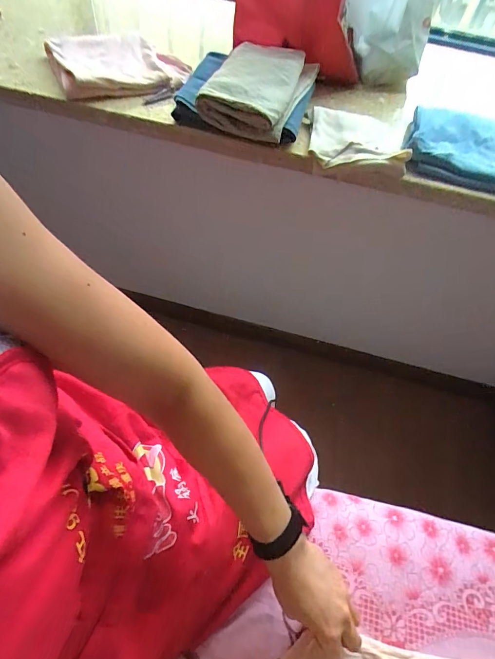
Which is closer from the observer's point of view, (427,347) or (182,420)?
(182,420)

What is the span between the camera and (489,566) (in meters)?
0.520

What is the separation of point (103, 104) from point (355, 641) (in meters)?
0.889

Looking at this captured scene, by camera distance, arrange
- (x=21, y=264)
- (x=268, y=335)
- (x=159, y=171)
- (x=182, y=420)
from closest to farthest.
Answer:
(x=21, y=264)
(x=182, y=420)
(x=159, y=171)
(x=268, y=335)

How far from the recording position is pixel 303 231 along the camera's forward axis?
2.984ft

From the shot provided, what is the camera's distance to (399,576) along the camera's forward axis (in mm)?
502

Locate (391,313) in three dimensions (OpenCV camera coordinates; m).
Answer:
(0.426, -0.047, 1.095)

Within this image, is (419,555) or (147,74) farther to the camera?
(147,74)

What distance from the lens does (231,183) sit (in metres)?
0.838

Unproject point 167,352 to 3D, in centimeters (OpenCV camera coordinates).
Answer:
(-7.2, 2.1, 33.7)

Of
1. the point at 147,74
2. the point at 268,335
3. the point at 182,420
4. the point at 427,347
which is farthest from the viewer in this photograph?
the point at 268,335

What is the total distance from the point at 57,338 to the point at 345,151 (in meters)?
0.563

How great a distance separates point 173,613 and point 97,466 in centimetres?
18.7

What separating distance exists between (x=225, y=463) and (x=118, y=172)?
707 mm

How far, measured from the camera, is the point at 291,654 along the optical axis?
44.5cm

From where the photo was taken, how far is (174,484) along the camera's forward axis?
1.586 ft

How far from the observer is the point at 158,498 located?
0.457 m

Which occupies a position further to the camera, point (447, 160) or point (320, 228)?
point (320, 228)

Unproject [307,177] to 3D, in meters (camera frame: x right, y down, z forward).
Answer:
(0.117, -0.297, 0.725)

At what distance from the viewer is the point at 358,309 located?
112.8cm

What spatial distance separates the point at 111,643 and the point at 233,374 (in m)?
0.394

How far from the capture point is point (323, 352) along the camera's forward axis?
4.147 feet

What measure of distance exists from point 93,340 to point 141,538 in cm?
25.3
